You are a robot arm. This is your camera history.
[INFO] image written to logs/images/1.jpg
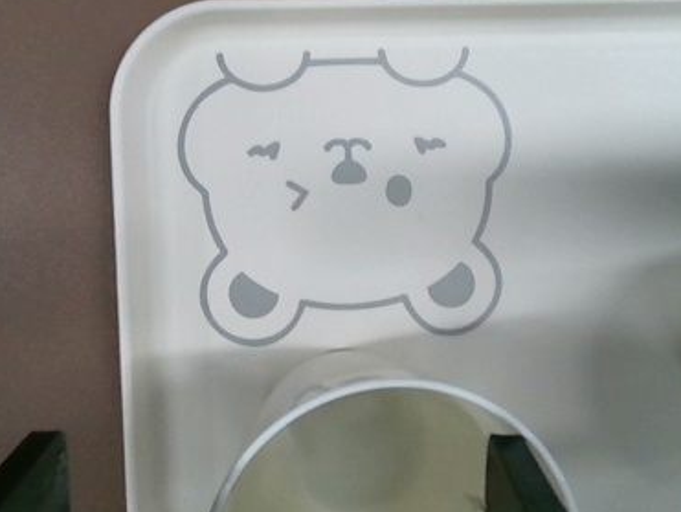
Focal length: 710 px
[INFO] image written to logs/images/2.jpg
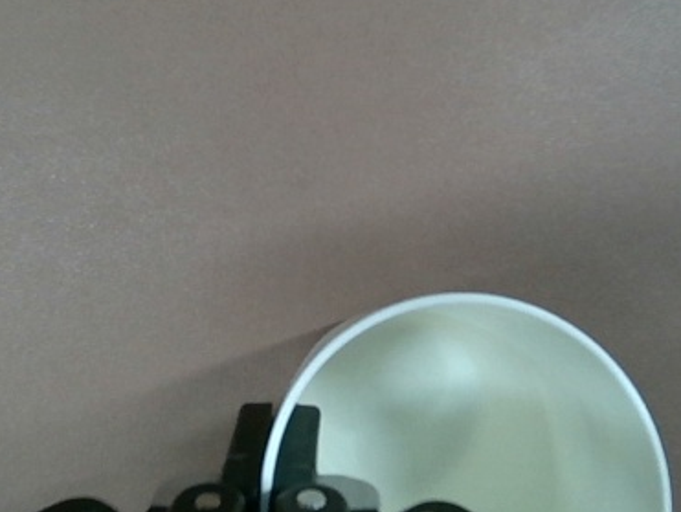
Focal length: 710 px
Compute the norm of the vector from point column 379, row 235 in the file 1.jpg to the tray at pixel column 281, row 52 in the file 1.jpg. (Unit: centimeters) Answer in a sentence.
Point column 379, row 235 in the file 1.jpg and the tray at pixel column 281, row 52 in the file 1.jpg are 6.4 centimetres apart.
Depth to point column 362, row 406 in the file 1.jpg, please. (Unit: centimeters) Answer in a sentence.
In camera coordinates, point column 362, row 406 in the file 1.jpg has a depth of 22.5 centimetres.
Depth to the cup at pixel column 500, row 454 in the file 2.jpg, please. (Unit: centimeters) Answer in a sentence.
Measured from the camera, the cup at pixel column 500, row 454 in the file 2.jpg is 19.9 centimetres away.
